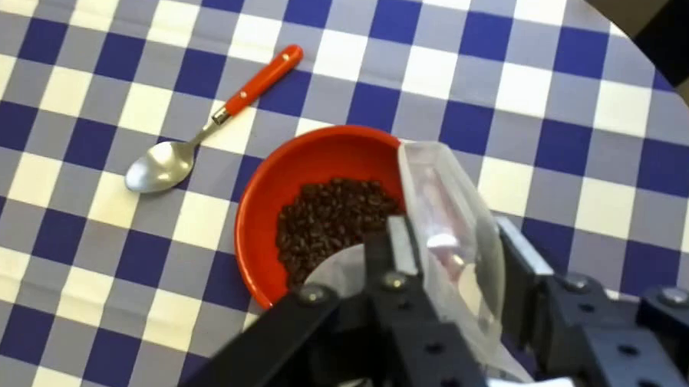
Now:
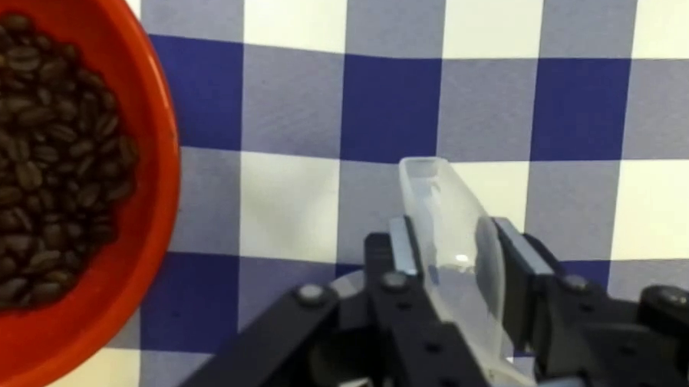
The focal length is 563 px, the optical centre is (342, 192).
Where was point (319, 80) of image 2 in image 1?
hidden
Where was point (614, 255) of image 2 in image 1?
hidden
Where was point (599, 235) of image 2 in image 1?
hidden
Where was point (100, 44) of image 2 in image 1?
hidden
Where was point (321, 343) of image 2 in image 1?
on the gripper
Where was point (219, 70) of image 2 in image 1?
hidden
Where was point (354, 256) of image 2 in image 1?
hidden
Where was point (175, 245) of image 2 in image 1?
hidden
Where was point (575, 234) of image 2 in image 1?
hidden
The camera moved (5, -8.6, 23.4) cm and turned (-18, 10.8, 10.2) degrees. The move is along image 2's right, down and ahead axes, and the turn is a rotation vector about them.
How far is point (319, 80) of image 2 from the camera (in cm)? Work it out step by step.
Same point in image 1: hidden, so can't triangulate
Depth ≈ 23.9 cm
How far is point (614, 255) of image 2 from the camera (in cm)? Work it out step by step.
Same point in image 1: hidden, so can't triangulate
Depth ≈ 25.8 cm
